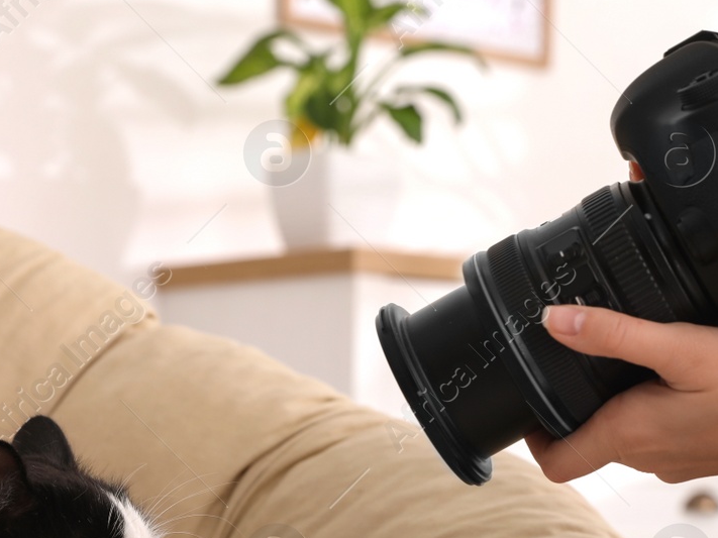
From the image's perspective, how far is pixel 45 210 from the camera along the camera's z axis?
2131mm

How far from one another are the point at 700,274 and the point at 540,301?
0.30 feet

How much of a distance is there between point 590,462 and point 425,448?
13.8 inches

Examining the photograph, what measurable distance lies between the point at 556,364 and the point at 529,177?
1972 mm

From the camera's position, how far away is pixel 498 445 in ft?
2.33

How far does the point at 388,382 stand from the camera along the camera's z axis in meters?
1.92

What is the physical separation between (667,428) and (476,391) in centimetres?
11

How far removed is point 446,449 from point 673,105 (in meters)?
0.24

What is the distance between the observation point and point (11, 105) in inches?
82.8

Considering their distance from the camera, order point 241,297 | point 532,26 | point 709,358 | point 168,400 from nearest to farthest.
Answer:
point 709,358
point 168,400
point 241,297
point 532,26

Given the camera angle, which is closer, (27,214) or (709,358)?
(709,358)

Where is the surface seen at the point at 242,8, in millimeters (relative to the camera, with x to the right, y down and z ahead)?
(-212, -482, 2316)

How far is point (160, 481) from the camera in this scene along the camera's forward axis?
1.04 metres

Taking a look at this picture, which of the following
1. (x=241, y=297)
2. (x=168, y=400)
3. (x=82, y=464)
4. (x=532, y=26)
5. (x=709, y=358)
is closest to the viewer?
(x=709, y=358)

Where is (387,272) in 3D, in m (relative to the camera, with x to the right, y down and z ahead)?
(0.04, 0.01, 1.85)

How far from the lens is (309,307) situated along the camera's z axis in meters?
1.91

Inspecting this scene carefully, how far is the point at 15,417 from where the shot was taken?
3.72ft

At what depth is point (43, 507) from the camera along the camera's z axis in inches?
25.7

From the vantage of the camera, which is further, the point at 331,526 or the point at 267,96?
the point at 267,96

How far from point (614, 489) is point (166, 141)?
1.02 metres

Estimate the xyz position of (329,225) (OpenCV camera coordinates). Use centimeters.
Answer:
(-5, -7, 200)

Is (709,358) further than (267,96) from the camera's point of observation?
No

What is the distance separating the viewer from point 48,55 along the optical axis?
6.99ft
